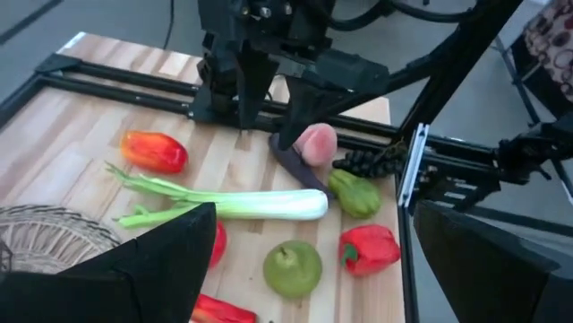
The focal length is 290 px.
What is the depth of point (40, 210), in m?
0.428
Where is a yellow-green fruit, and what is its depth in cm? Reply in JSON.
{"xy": [356, 192], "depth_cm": 47.5}
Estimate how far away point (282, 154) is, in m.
0.529
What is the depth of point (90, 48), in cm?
66.1
